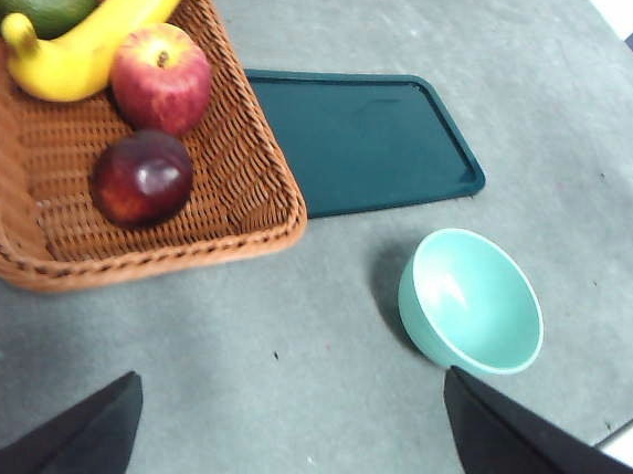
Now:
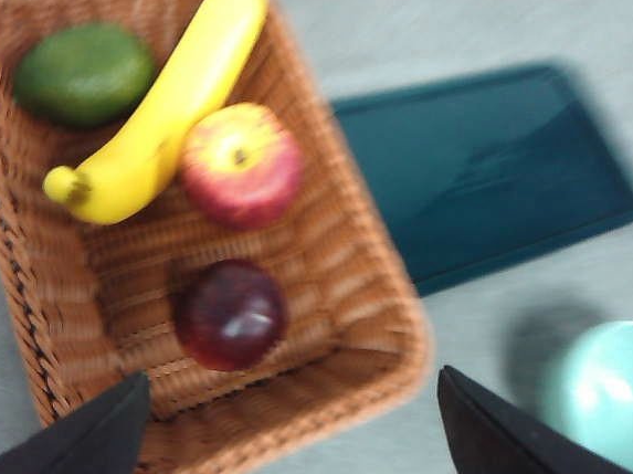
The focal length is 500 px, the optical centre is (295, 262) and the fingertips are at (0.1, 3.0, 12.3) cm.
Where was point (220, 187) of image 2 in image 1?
[143, 74]
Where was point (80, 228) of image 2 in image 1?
[16, 114]
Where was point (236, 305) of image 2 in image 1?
[151, 154]
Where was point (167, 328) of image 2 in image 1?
[84, 199]
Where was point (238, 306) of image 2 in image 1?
[152, 155]
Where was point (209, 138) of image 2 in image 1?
[138, 40]
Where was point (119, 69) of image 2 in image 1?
out of view
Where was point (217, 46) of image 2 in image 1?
out of view
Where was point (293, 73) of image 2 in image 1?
[213, 20]
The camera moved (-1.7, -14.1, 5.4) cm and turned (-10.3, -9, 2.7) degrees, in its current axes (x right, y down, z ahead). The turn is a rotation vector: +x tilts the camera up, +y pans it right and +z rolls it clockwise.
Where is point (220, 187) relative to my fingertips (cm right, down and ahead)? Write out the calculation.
In image 1: (143, 74)
Lens distortion: small
Corrected for the turn = (143, 74) rotated by (10.3, 9, -2.7) degrees = (205, -22)
Shift in y = -22 - 187 = -209 px
Pixels from centre = -22 - 262 = -284 px
Depth = (focal length × move down - pixels from centre × move ahead) / shift = (500 × (-14.1) - (-284) × 5.4) / (-209) = (-7050 - (-1533.6)) / (-209) = -5516.4 / (-209) = 26.4 cm
Right of the camera = (x - centre x) × depth / focal length = (220 - 295) × 26.4 / 500 = -4.0 cm
Down from the camera = (y - centre y) × depth / focal length = (187 - 262) × 26.4 / 500 = -4.0 cm
Offset = (right, down, depth) - fingertips = (-4.0, -4.0, 26.4) - (0.1, 3.0, 12.3) = (-4.1, -7.0, 14.1) cm
Is that point where the fingertips would close? no
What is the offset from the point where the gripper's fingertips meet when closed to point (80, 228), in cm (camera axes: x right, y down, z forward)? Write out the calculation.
In image 1: (16, 114)
Lens distortion: small
Corrected for the turn = (16, 114) rotated by (10.3, 9, -2.7) degrees = (88, 37)
Shift in y = 37 - 228 = -191 px
Pixels from centre = 37 - 262 = -225 px
Depth = (focal length × move down - pixels from centre × move ahead) / shift = (500 × (-14.1) - (-225) × 5.4) / (-191) = (-7050 - (-1215)) / (-191) = -5835 / (-191) = 30.5 cm
Right of the camera = (x - centre x) × depth / focal length = (80 - 295) × 30.5 / 500 = -13.1 cm
Down from the camera = (y - centre y) × depth / focal length = (228 - 262) × 30.5 / 500 = -2.1 cm
Offset = (right, down, depth) - fingertips = (-13.1, -2.1, 30.5) - (0.1, 3.0, 12.3) = (-13.2, -5.1, 18.2) cm
Is that point where the fingertips would close? no
